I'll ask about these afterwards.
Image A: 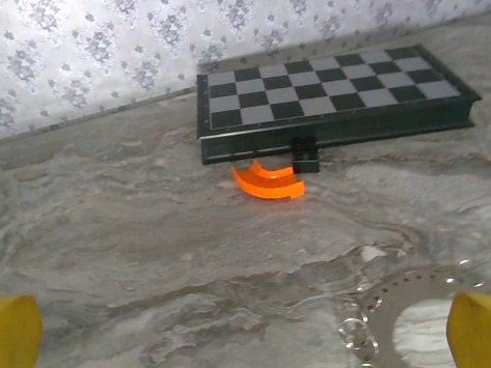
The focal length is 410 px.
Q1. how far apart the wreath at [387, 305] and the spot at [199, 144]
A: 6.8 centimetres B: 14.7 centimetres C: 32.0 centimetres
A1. C: 32.0 centimetres

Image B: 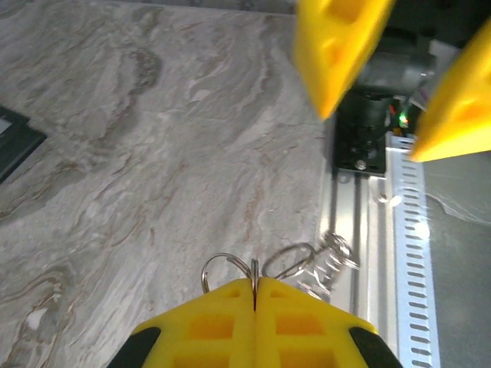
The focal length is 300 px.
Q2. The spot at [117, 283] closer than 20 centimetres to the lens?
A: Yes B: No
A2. B: No

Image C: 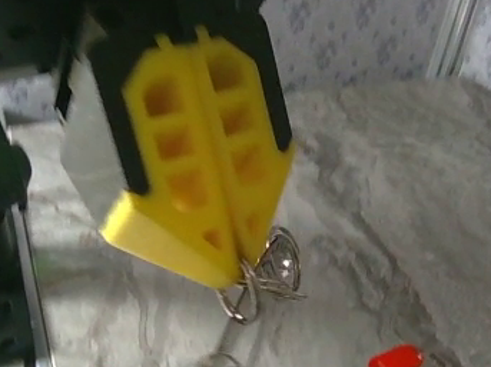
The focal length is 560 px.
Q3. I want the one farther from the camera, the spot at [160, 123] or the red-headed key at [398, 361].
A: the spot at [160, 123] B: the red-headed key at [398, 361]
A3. B: the red-headed key at [398, 361]

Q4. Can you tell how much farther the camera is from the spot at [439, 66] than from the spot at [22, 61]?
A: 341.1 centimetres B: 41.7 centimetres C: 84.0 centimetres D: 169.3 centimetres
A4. C: 84.0 centimetres

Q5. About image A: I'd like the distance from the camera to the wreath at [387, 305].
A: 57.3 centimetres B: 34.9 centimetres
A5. B: 34.9 centimetres

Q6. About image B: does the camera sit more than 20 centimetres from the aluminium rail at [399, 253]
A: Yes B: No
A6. A: Yes

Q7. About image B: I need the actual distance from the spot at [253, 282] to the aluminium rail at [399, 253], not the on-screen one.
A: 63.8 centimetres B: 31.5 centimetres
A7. B: 31.5 centimetres

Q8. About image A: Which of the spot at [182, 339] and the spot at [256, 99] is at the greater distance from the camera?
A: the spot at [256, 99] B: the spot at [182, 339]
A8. A: the spot at [256, 99]

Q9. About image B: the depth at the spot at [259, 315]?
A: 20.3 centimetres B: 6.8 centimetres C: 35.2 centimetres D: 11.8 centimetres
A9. B: 6.8 centimetres

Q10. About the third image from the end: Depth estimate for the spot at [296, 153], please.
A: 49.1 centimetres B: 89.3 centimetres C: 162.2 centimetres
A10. A: 49.1 centimetres

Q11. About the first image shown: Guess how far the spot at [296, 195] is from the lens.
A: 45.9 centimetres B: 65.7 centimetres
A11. A: 45.9 centimetres

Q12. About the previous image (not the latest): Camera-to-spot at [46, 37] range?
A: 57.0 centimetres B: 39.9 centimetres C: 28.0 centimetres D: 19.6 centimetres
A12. A: 57.0 centimetres

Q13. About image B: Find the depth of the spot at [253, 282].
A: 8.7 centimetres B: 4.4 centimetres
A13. A: 8.7 centimetres

